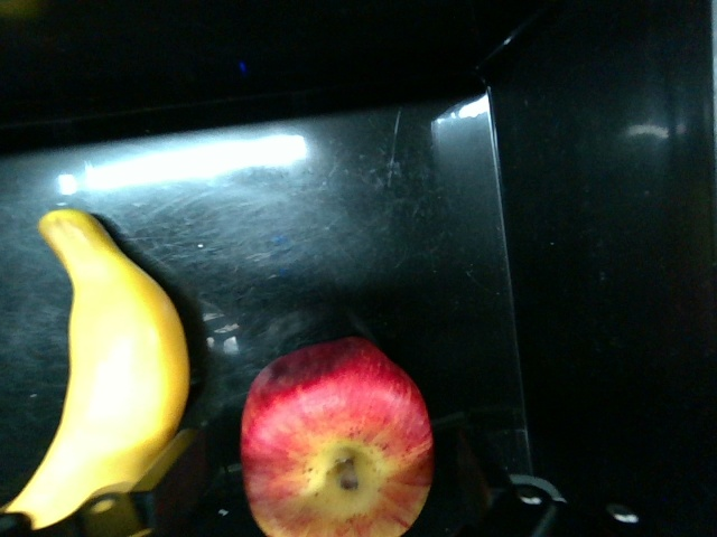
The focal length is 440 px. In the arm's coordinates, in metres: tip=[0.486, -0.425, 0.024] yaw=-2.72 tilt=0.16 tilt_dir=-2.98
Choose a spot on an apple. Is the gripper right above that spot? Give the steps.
Apple: pixel (337, 440)
Where the gripper would land: (334, 437)
Gap right in the image ≈ -0.002 m
Gap up in the image ≈ 0.016 m
Image right, in the arm's axes = (cos(yaw), sin(yaw)) = (cos(-2.72), sin(-2.72)) = (-0.912, -0.409)
Image up, in the arm's axes = (-sin(yaw), cos(yaw)) = (0.409, -0.912)
Move = gap right * image right + gap up * image up = -0.002 * (-0.912, -0.409) + 0.016 * (0.409, -0.912) = (0.008, -0.014) m
Goal = tip + move = (0.486, -0.425) + (0.008, -0.014) = (0.494, -0.439) m
Length of the move = sqrt(0.008^2 + (-0.014)^2) = 0.016 m
Lined up (within 0.02 m)? 0.016 < 0.02, so yes
